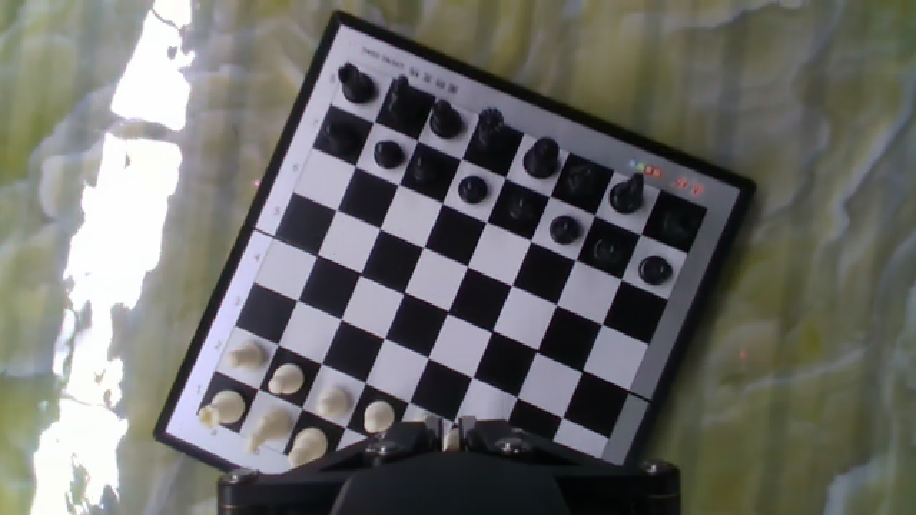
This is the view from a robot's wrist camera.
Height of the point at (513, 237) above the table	16 millimetres
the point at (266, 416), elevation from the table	23 millimetres
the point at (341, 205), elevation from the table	16 millimetres
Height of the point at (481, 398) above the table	17 millimetres
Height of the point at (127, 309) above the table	0 millimetres
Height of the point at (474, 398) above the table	17 millimetres
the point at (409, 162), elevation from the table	16 millimetres
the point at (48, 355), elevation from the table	0 millimetres
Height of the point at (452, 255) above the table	16 millimetres
